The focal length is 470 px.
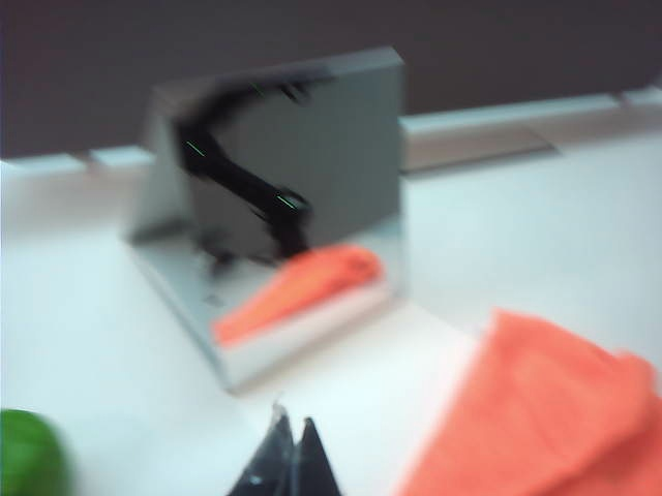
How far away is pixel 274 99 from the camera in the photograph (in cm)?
30.9

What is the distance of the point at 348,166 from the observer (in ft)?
1.211

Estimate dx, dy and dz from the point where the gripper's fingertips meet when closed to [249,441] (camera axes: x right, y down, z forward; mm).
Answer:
(-55, 99, 241)

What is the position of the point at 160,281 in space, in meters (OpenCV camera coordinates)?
(-0.164, 0.030, 0.431)

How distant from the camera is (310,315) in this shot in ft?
1.398

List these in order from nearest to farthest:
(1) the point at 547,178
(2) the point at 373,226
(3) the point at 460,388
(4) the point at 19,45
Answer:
(3) the point at 460,388
(2) the point at 373,226
(4) the point at 19,45
(1) the point at 547,178

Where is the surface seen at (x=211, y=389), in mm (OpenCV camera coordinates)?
(-99, 108, 363)

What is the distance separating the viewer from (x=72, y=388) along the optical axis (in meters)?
0.348

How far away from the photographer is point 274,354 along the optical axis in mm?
390

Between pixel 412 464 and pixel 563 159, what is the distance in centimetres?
59.8

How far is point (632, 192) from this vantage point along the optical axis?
699 mm

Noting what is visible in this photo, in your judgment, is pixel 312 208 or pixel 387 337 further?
pixel 387 337

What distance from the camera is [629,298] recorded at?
0.510m

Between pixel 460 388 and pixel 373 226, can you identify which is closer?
pixel 460 388

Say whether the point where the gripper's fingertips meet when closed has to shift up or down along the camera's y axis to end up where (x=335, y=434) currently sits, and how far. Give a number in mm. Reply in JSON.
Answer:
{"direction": "down", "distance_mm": 99}

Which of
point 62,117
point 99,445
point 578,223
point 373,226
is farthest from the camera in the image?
point 578,223

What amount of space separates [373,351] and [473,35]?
0.530m

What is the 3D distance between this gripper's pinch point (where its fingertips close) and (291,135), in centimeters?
26.1

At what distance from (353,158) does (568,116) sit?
702 mm

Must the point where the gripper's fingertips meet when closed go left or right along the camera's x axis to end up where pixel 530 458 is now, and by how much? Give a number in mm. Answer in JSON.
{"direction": "right", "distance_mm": 144}

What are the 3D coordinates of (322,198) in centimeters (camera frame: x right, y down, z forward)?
(-1.4, -4.0, 36.8)

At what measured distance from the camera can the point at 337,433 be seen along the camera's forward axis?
34.9 centimetres

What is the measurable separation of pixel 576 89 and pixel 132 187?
0.815 m

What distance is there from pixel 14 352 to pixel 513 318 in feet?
1.335

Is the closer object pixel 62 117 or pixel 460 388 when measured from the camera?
pixel 460 388

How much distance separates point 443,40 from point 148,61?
40.8cm

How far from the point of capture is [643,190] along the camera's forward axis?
0.709 meters
